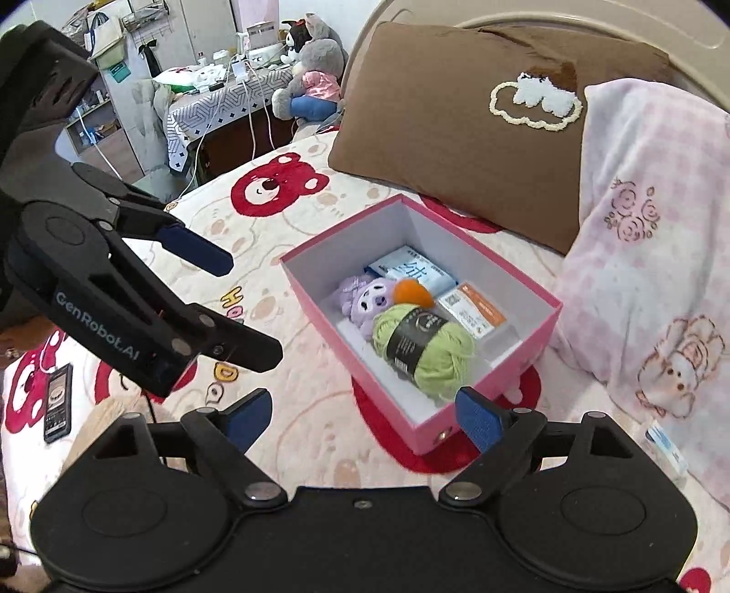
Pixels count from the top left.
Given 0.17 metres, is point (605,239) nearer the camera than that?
no

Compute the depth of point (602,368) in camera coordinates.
0.332 metres

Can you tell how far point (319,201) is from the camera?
0.673 metres

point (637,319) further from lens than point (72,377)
no

